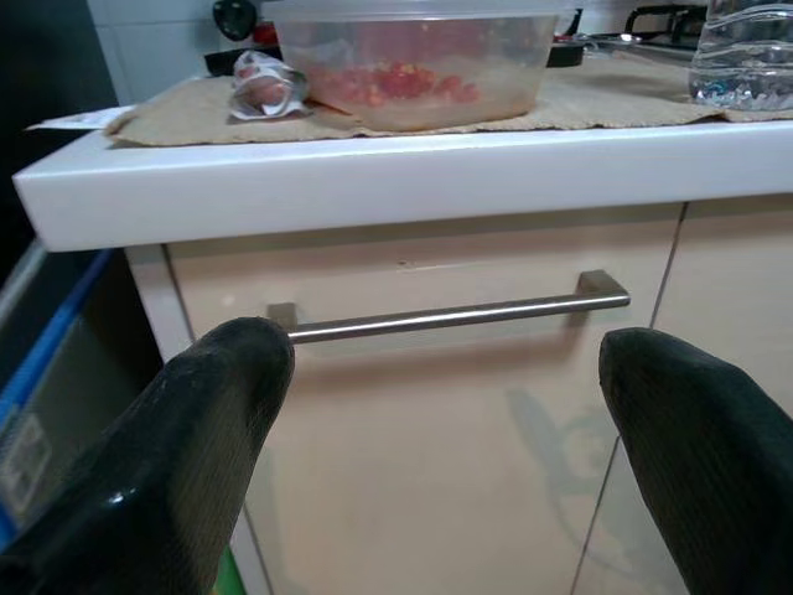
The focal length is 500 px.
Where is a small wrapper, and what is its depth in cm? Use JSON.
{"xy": [270, 89], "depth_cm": 27.0}
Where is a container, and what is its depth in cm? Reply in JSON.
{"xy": [405, 65], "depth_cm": 22.6}
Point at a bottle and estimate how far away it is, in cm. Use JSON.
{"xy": [741, 67], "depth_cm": 26.9}
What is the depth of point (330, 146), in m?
0.230
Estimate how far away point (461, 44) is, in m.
0.224
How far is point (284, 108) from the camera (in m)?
0.272
